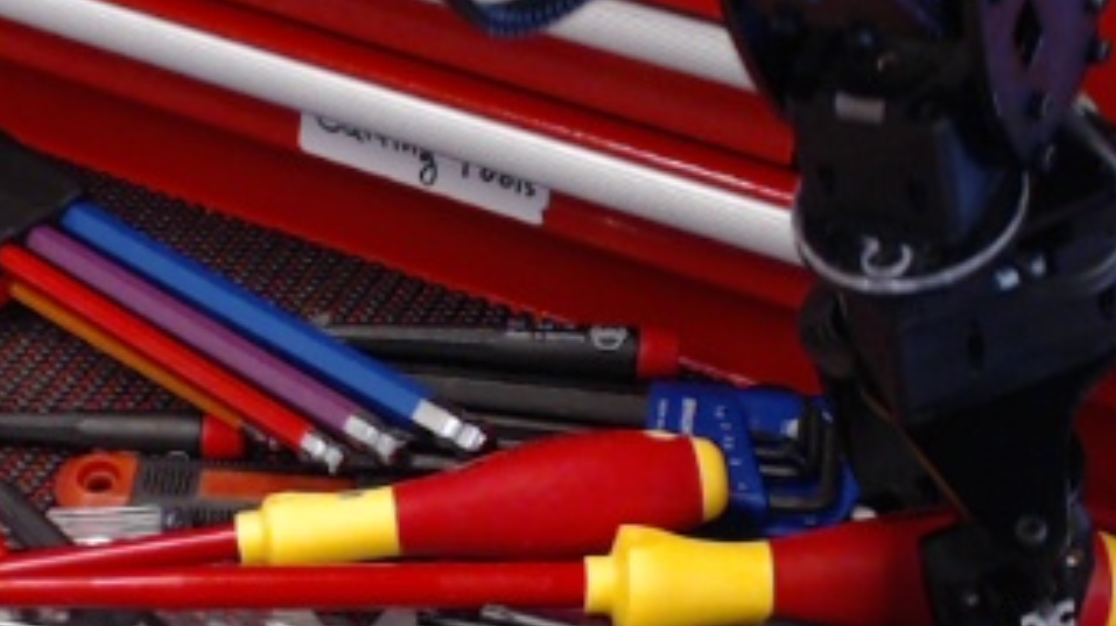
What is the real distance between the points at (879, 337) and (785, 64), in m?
0.055
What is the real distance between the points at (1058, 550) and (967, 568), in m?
0.022
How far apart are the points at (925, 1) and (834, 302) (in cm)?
13.4
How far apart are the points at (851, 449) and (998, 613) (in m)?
0.072
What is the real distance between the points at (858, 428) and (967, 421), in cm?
6.7
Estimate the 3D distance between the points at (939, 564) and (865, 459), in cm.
7.6
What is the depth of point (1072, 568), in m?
0.394
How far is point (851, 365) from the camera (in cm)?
43.9
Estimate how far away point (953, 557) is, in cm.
39.3
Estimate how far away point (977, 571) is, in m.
0.389
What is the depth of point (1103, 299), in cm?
37.5
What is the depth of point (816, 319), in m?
0.432
